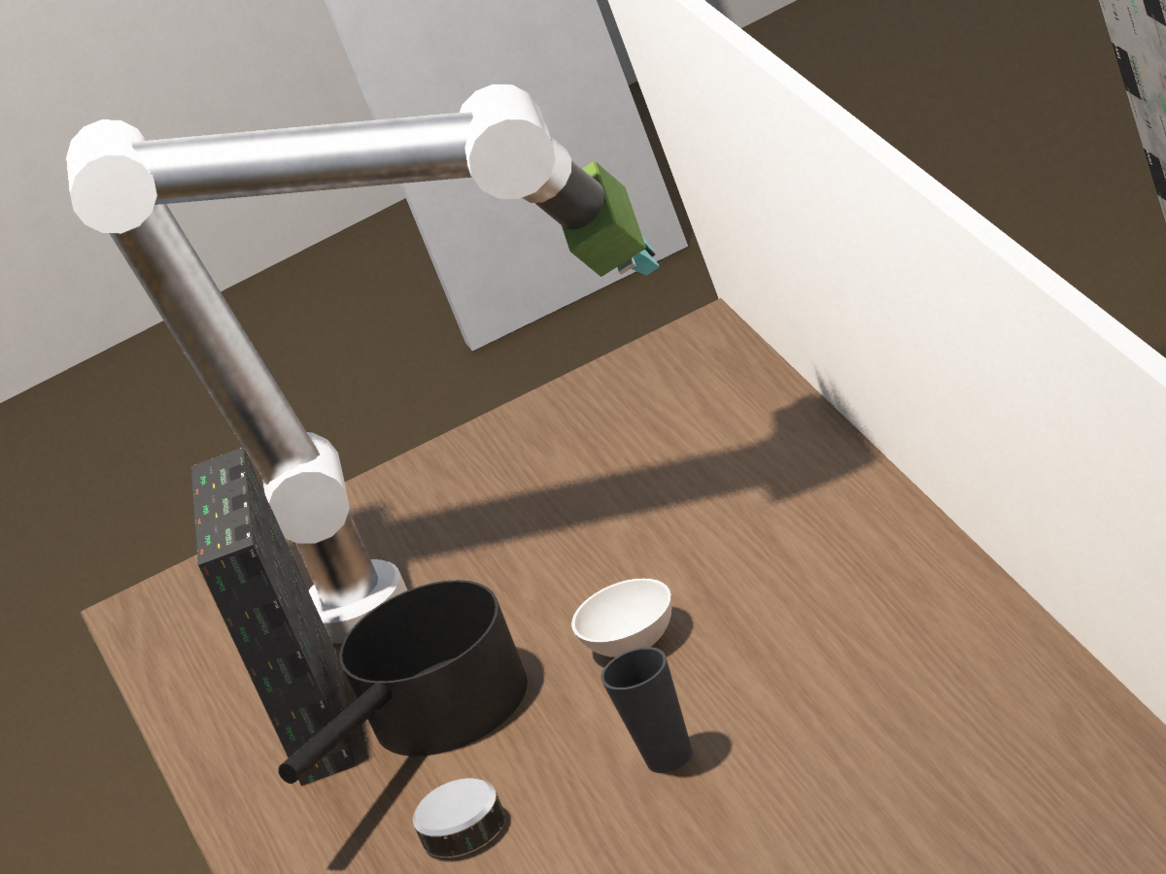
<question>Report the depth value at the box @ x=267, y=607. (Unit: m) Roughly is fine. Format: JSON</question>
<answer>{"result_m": 3.7}</answer>
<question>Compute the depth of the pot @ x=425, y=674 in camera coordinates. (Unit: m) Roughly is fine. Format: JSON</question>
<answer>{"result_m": 3.7}</answer>
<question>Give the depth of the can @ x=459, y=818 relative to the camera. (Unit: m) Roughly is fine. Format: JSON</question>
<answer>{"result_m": 3.6}</answer>
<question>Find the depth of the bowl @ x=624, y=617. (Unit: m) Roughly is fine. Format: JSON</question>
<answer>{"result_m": 3.9}</answer>
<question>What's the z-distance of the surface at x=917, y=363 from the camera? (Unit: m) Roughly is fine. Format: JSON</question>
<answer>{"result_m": 3.7}</answer>
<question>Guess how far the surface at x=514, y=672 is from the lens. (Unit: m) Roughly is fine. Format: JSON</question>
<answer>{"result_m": 3.8}</answer>
